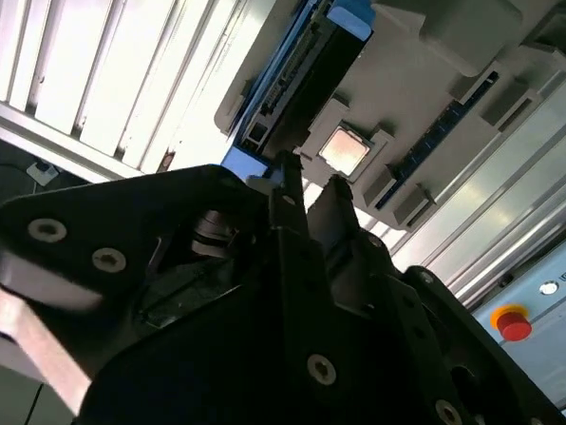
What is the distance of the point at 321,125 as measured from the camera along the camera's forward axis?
0.304m

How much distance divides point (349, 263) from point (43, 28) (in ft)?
1.024

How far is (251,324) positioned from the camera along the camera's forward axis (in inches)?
2.97

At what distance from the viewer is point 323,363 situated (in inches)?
2.63

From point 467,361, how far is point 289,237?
57mm

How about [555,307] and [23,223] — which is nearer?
[23,223]

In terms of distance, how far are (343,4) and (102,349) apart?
0.417ft

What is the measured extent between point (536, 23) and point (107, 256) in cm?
32.2

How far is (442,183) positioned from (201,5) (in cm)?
24.9

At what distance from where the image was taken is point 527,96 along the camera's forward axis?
274 mm

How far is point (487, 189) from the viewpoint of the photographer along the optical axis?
35.0 cm

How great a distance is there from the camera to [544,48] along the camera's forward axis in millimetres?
247

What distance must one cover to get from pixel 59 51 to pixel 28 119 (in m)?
0.070

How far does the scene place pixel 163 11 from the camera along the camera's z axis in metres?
0.279

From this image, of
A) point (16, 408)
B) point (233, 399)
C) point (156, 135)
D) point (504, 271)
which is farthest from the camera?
point (16, 408)

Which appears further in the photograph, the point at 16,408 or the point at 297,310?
the point at 16,408

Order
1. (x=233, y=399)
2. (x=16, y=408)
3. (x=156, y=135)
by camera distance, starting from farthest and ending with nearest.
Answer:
(x=16, y=408) → (x=156, y=135) → (x=233, y=399)

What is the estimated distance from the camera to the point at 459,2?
0.143m

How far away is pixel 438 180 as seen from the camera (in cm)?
33.8

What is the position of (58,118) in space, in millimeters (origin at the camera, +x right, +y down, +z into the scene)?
(-197, -82, 326)

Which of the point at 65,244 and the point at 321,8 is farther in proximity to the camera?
the point at 321,8

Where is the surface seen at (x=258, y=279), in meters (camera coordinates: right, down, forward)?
(-0.006, 0.015, 0.088)

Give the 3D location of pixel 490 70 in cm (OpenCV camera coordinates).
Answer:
(14.7, -10.0, 26.4)
